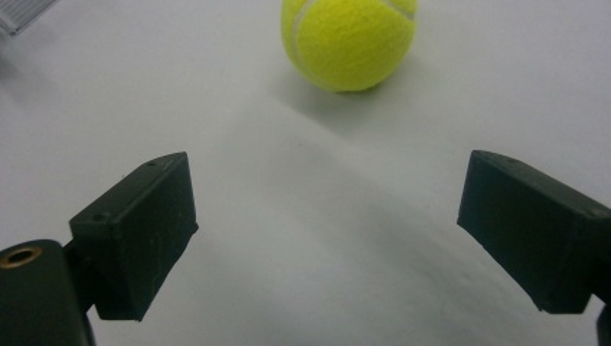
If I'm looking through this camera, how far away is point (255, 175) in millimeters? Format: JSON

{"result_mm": 170}

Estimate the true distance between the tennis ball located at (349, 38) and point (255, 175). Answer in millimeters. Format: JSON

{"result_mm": 83}

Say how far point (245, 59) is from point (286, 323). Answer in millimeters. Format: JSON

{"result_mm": 163}

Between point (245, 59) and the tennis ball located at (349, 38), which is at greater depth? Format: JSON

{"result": "point (245, 59)"}

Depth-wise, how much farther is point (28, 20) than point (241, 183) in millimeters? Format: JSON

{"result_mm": 126}

